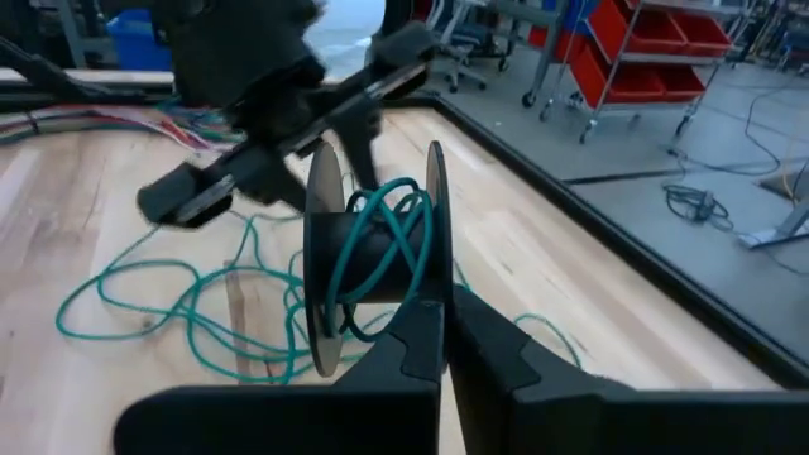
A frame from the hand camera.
What's the left-right, up-down, front-back correction to get the jaws on the small black spool? A rough figure will do.
left by 32 millimetres / up by 20 millimetres / forward by 8 millimetres
